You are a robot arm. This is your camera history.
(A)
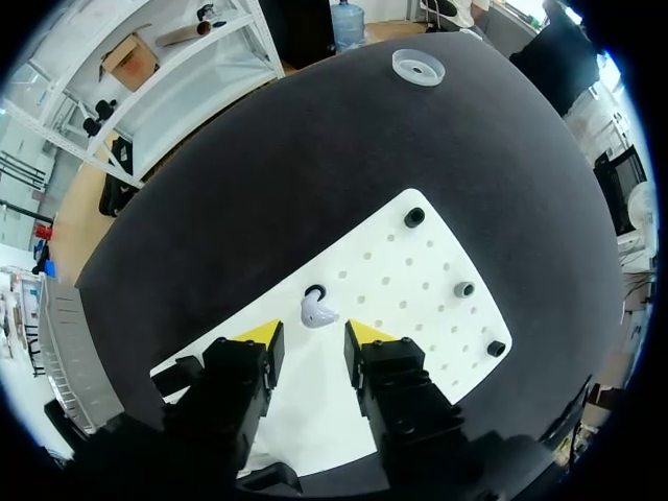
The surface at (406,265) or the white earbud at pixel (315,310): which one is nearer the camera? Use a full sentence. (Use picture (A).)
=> It looks like the white earbud at pixel (315,310) is nearer.
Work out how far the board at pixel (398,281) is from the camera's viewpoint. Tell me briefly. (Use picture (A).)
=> The depth is 13.6 centimeters.
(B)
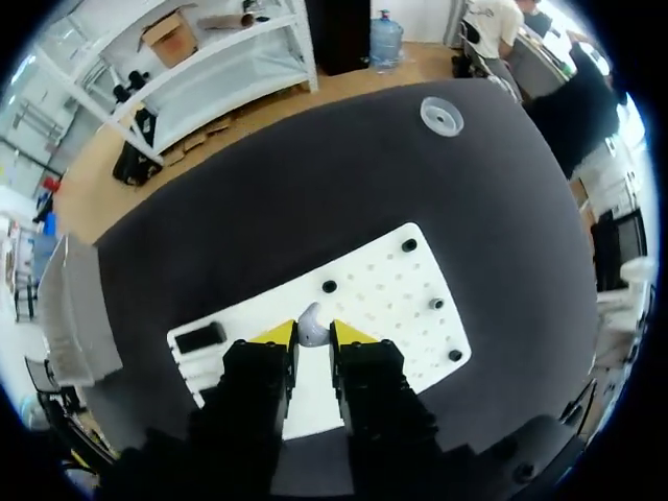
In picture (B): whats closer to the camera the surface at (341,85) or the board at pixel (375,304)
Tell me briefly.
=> Pretty sure it's the board at pixel (375,304).
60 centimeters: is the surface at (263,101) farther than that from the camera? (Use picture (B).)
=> yes
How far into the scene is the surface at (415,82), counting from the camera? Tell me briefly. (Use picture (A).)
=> Roughly 16.9 centimeters.
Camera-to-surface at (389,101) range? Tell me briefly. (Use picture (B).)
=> It's about 23.7 centimeters away.
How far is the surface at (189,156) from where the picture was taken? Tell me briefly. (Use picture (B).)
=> Looks like 113.8 centimeters.
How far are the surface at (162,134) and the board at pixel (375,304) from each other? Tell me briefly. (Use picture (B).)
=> Roughly 160.1 centimeters.
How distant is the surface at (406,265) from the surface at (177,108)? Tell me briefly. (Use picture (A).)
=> The distance is about 161.1 centimeters.
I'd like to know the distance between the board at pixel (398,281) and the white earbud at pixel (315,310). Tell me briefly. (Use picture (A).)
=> Straight line: 6.0 centimeters.
